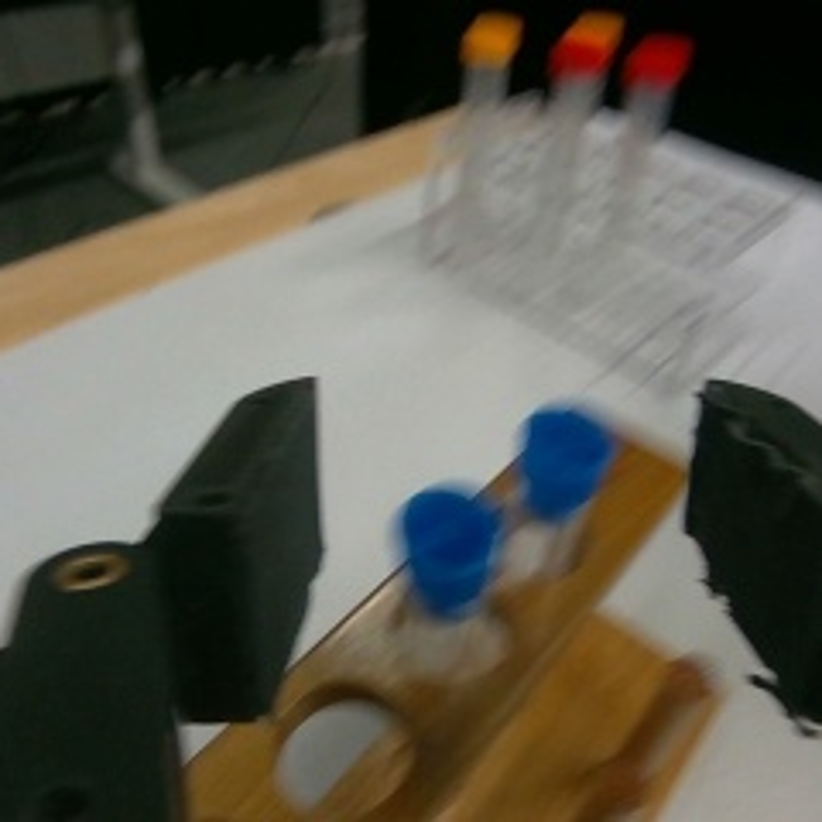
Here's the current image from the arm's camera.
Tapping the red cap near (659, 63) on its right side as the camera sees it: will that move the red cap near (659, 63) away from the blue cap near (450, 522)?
no
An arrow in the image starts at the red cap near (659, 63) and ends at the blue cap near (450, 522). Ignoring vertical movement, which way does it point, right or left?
left
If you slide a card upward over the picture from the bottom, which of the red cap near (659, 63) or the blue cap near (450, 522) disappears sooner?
the blue cap
